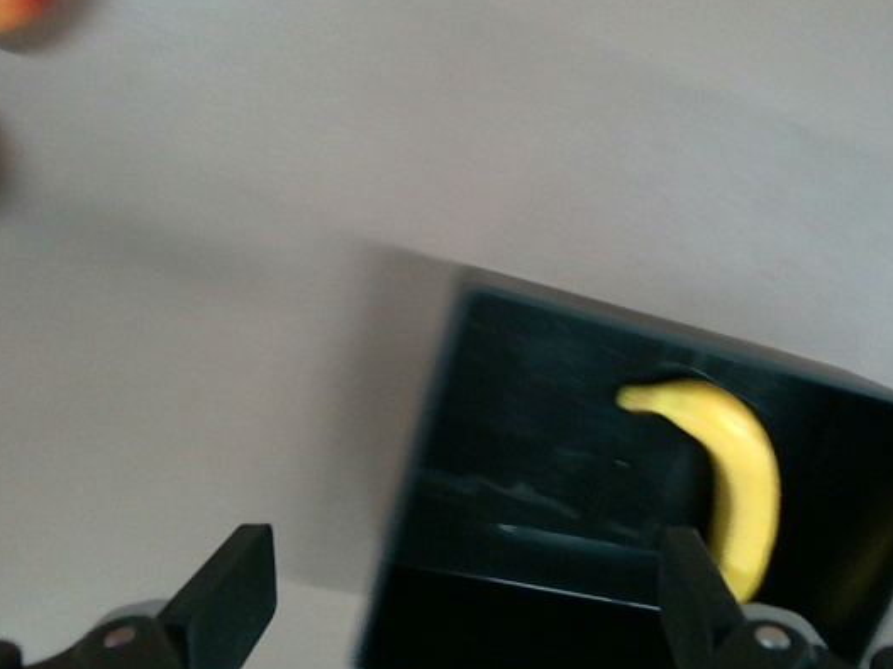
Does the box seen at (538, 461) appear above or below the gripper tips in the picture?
The box seen at (538, 461) appears above the gripper tips in the picture.
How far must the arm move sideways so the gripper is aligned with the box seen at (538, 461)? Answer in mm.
Lining my fingers up with the box seen at (538, 461) takes a sideways move of 30 mm right.
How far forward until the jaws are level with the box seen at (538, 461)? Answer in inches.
Projected onto the approach axis, the distance from the fingertips to the box seen at (538, 461) comes to 11.5 in.
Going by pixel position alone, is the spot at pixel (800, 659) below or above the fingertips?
In the picture, the spot at pixel (800, 659) is below the fingertips.
